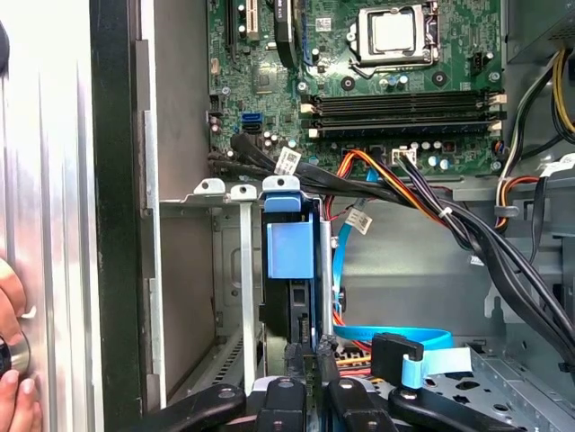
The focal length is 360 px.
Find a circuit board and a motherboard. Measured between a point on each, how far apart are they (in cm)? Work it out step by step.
Circuit board: at (250, 81), depth ≈ 30.7 cm
Motherboard: at (388, 78), depth ≈ 29.5 cm
Gap in the image plane ≈ 11.7 cm
Depth gap = 30.7 - 29.5 = 1.2 cm
Straight-line distance = sqrt(gap in the image plane^2 + depth gap^2) = sqrt(11.7^2 + 1.2^2) = 11.8 cm
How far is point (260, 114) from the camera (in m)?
0.301
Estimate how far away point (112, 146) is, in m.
0.155
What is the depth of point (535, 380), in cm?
25.0
